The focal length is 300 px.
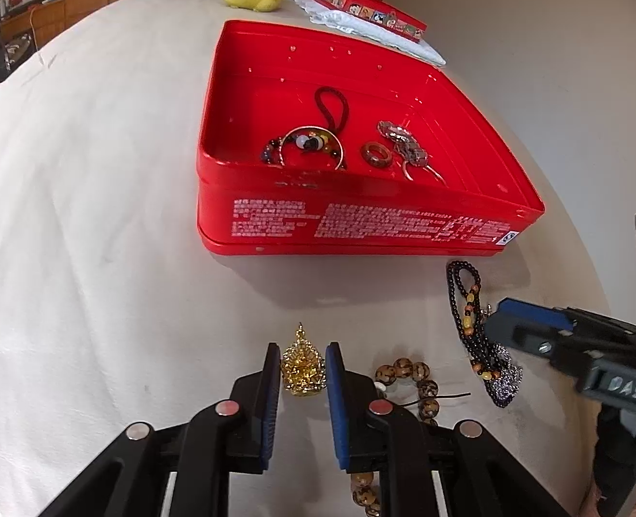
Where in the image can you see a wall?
[569,68]

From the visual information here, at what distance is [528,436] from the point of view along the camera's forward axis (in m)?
0.15

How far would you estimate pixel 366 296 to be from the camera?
0.17 metres

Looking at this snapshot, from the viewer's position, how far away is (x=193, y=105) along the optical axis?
219mm

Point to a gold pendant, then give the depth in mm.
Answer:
(301, 368), 118 mm

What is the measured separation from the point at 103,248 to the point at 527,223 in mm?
294

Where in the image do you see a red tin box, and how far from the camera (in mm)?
(350, 225), 155 mm

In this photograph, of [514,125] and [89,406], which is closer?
[89,406]

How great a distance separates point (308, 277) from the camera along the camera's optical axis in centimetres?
16.6

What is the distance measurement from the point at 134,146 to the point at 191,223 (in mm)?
90

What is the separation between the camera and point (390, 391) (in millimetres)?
145

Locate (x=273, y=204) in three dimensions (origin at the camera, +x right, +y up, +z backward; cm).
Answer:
(-2.0, 2.4, -13.0)

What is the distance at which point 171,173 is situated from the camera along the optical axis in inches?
6.89

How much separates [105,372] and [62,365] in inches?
1.04

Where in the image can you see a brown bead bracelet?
(419, 378)

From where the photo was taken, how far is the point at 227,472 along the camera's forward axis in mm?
56

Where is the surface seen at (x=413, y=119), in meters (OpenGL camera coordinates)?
(0.117, 0.168, -0.318)

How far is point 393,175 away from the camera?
0.795ft

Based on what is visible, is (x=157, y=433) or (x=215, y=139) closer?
(x=157, y=433)

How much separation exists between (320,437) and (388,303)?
0.09 meters

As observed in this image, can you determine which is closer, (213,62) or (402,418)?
(402,418)
